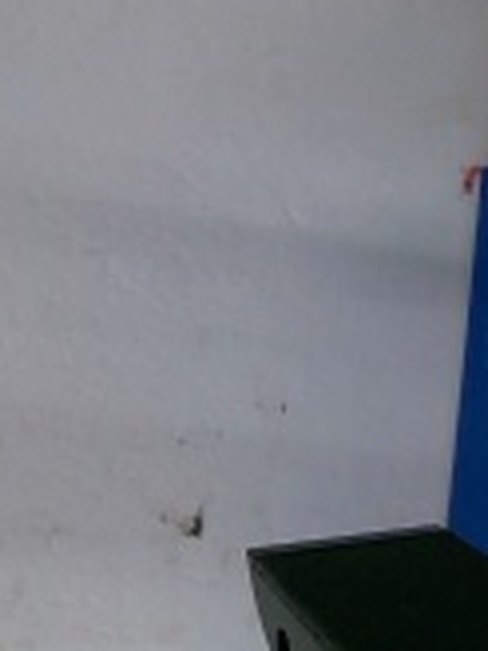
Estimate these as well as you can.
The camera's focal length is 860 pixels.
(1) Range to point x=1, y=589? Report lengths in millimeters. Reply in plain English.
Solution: Somewhere near 254 millimetres.
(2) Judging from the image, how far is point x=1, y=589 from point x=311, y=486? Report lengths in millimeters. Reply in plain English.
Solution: 93 millimetres
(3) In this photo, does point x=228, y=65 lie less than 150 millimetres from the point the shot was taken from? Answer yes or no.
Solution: No.
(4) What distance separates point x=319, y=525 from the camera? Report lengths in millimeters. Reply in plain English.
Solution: Close to 269 millimetres.
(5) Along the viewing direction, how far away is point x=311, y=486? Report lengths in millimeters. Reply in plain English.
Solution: Roughly 268 millimetres from the viewpoint.
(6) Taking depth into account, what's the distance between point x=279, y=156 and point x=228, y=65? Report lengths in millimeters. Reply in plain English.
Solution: I get 31 millimetres.
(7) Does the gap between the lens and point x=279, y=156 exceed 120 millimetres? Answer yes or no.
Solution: Yes.
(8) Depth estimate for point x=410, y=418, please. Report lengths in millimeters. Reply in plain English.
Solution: Point x=410, y=418 sits about 271 millimetres away.
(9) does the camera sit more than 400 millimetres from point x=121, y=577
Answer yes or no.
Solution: No.
